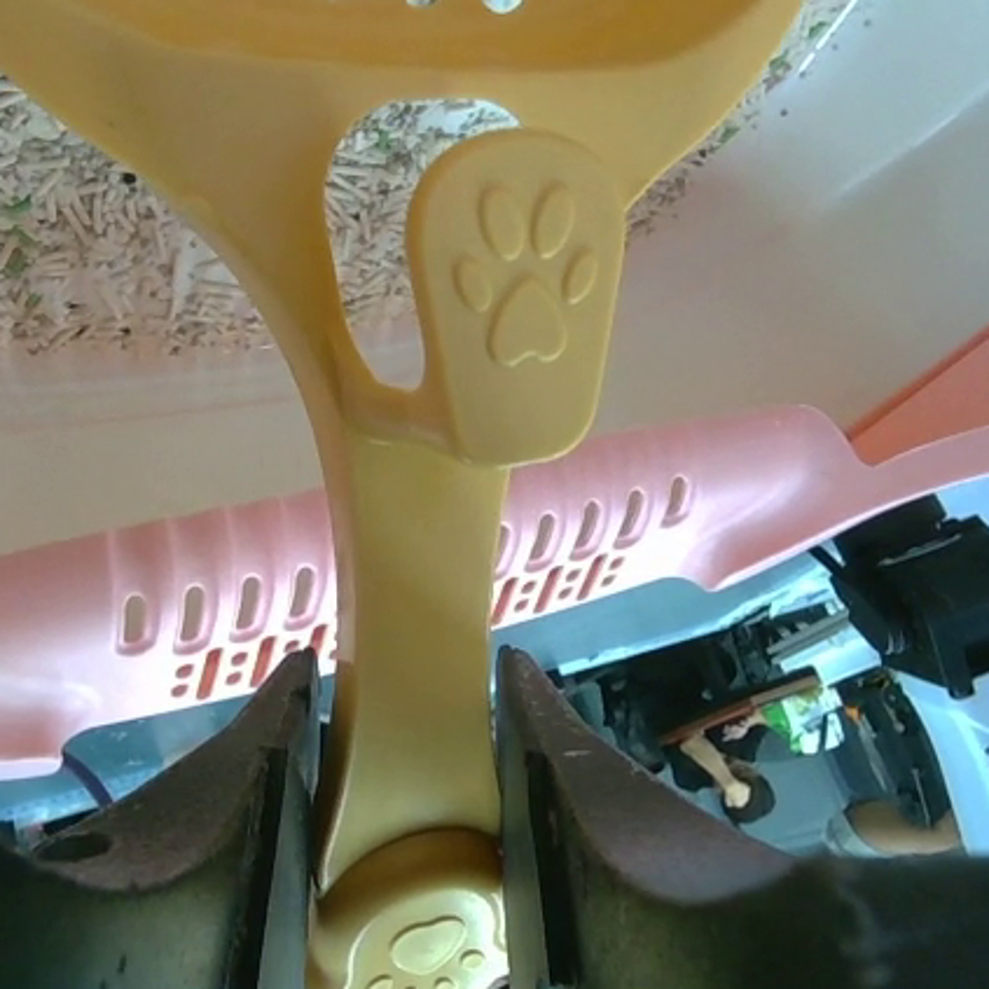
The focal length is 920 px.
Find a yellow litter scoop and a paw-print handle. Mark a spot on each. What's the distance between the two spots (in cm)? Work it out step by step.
Yellow litter scoop: pixel (216, 92), depth ~ 8.7 cm
Paw-print handle: pixel (517, 211), depth ~ 8.6 cm
Gap across the image ~ 3.1 cm
Depth gap = 8.7 - 8.6 = 0.1 cm
Straight-line distance = sqrt(gap across the image**2 + depth gap**2) = sqrt(3.1**2 + 0.1**2) = 3.1 cm
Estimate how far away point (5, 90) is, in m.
0.16
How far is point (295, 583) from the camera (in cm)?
19.7
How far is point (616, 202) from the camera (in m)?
0.09
